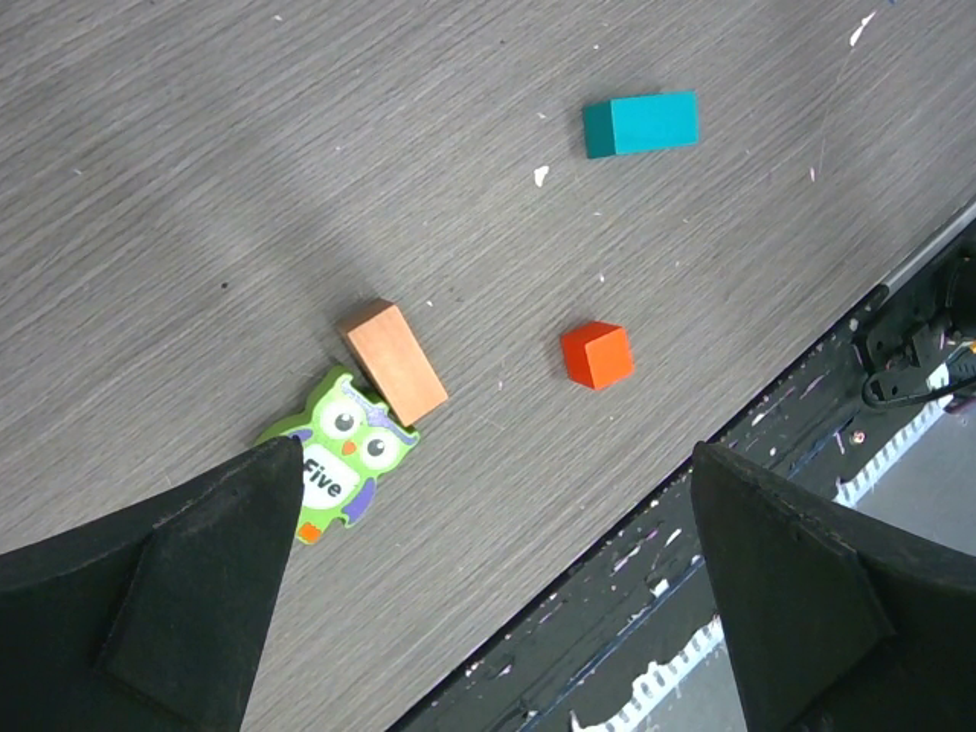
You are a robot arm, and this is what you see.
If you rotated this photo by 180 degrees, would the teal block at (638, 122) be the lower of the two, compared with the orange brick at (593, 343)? Yes
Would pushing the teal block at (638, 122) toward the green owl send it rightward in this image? No
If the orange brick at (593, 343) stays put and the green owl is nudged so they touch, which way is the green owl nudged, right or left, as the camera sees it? Right
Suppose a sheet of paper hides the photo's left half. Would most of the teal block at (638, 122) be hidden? No
